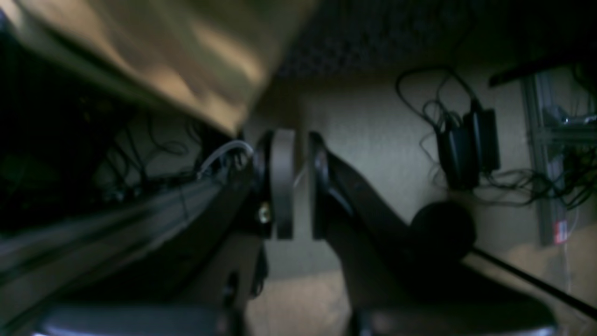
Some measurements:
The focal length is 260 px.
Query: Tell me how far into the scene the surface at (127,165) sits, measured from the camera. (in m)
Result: 0.756
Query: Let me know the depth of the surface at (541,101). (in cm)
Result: 82.0
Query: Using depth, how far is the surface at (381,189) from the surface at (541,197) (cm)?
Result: 57.8
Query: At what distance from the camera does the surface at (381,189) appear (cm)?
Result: 83.7
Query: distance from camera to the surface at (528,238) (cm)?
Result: 89.8
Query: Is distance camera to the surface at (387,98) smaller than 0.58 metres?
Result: no
